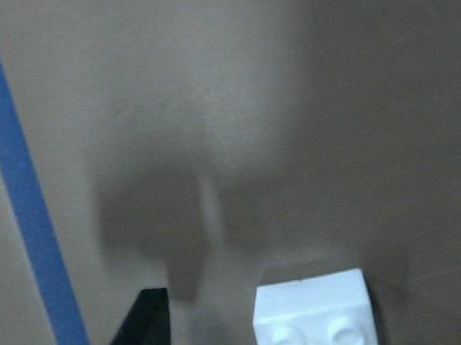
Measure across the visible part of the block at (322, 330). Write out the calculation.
Real size ≈ 3.4 cm
Edge pixels: (257, 342), (374, 321)
Apparent size = √((374 - 257)² + (342 - 321)²) = 119 px
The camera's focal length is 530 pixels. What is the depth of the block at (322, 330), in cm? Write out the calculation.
Distance from the camera = focal length × real size / apparent size = 530 × 3.4 / 119 = 15.1 cm
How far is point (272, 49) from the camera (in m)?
0.154
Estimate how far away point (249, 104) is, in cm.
15.6
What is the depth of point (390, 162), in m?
0.159
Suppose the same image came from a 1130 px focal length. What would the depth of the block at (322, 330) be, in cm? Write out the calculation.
Distance from the camera = focal length × real size / apparent size = 1130 × 3.4 / 119 = 32.3 cm
